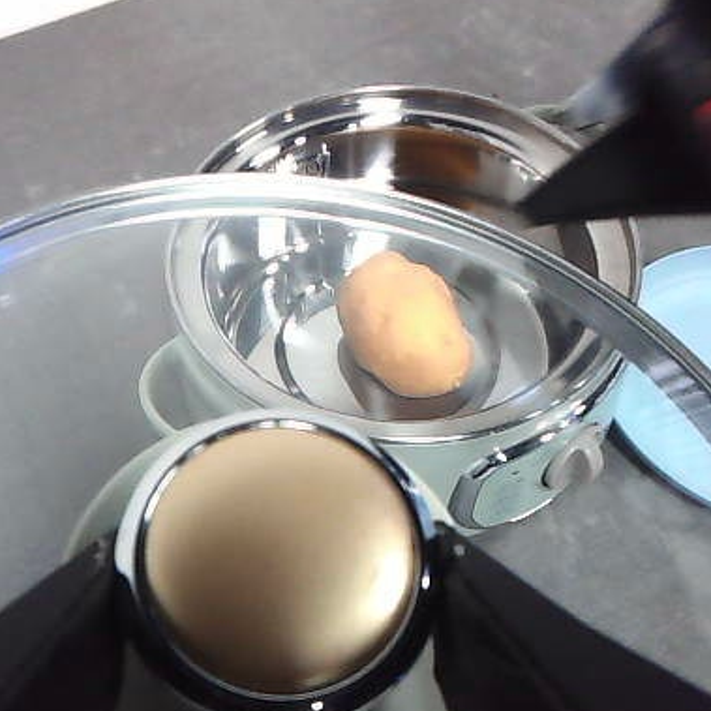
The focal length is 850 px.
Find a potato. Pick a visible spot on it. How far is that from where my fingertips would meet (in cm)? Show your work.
Where the fingertips would meet: pixel (277, 552), depth ≈ 13.3 cm
Potato: pixel (396, 308), depth ≈ 45.2 cm
Ahead = object depth - fingertip depth = 45.2 - 13.3 = 31.9 cm
Right of the fingertips ≈ 6.3 cm
Down from the fingertips ≈ -6.5 cm
Total distance = sqrt(ahead^2 + right^2 + down^2) = sqrt(31.9^2 + 6.3^2 + (-6.5)^2) = 33.2 cm
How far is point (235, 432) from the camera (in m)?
0.118
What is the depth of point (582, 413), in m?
0.393
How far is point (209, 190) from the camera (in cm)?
19.0
